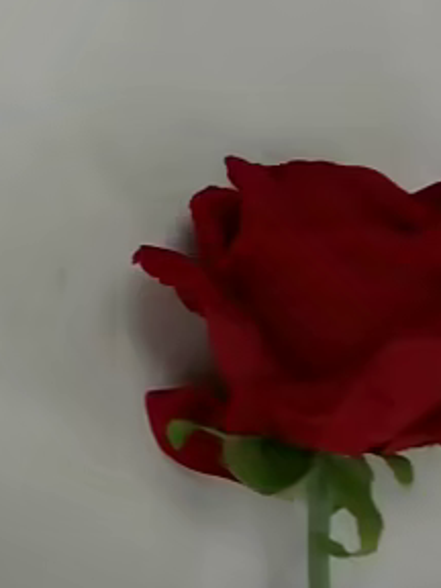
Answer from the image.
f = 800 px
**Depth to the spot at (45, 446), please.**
About 195 mm.

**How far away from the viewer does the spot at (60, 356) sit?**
About 194 mm.

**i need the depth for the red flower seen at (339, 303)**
About 143 mm.

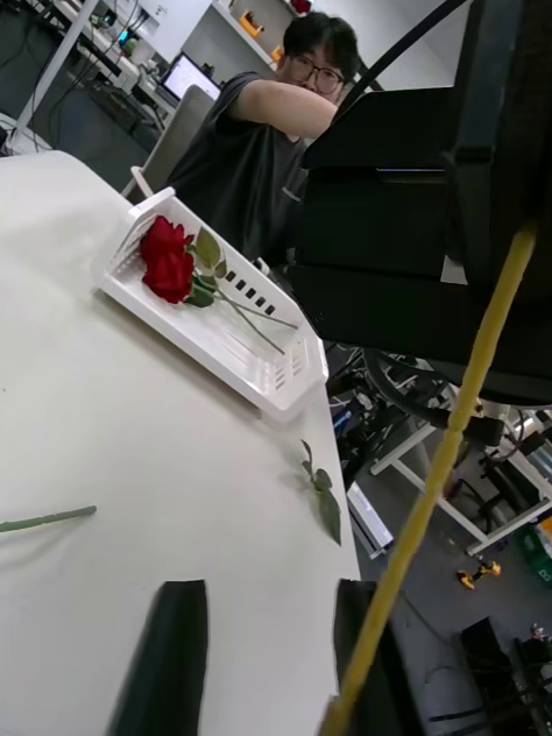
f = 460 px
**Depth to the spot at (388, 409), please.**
About 1046 mm.

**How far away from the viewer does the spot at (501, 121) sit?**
About 63 mm.

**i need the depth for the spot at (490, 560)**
About 3381 mm.

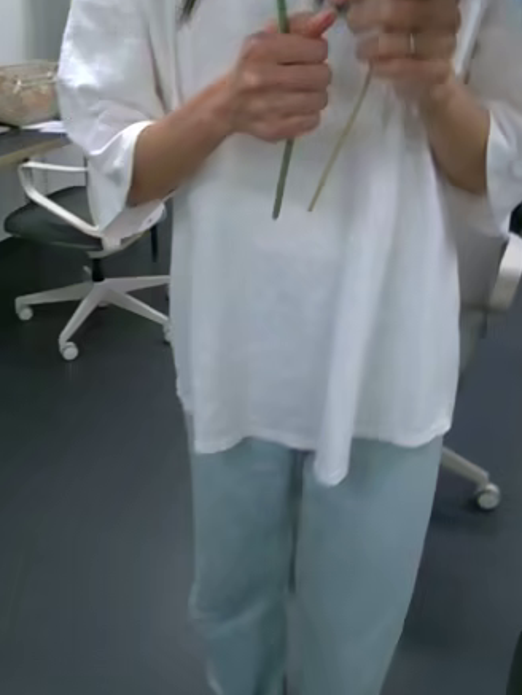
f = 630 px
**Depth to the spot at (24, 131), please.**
About 2405 mm.

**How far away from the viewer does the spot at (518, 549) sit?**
About 1614 mm.

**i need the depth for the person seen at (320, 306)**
About 589 mm.

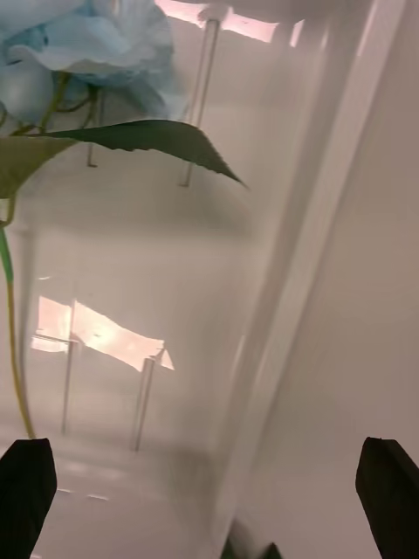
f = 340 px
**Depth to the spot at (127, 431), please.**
About 232 mm.

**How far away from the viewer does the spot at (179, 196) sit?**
About 184 mm.

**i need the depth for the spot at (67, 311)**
About 207 mm.

